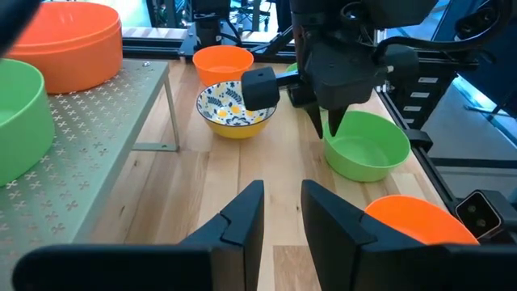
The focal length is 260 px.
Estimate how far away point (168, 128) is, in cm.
43.1
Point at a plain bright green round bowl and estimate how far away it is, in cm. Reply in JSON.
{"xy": [368, 148], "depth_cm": 41.1}
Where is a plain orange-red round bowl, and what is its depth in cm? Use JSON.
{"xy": [69, 44], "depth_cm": 22.5}
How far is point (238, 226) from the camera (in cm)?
6.7
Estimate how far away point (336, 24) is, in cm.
24.0
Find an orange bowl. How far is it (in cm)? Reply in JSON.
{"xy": [405, 212], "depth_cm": 29.4}
